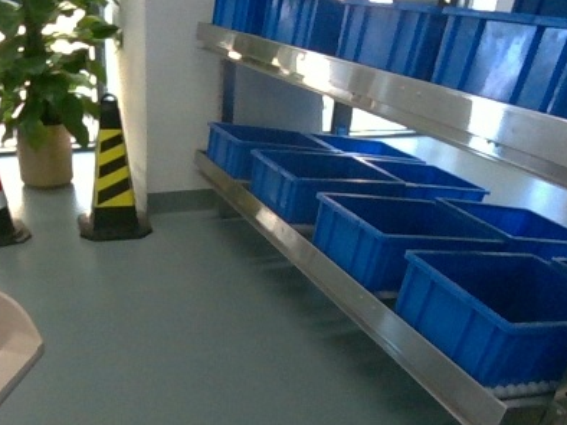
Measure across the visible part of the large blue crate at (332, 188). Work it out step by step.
Actual size ≈ 55.1 cm
Opposite edges: (251, 184), (400, 193)
Size in the image = sqrt((400 - 251)^2 + (193 - 184)^2) = 149 px
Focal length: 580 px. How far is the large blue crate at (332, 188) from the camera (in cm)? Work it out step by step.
Depth = focal length * actual size / size in the image = 580 * 55.1 / 149 = 214.5 cm
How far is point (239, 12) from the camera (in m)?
2.163
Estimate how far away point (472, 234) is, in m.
1.793
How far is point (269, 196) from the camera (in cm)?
211.1
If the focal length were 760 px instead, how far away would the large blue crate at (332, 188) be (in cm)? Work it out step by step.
Depth = focal length * actual size / size in the image = 760 * 55.1 / 149 = 281.0 cm
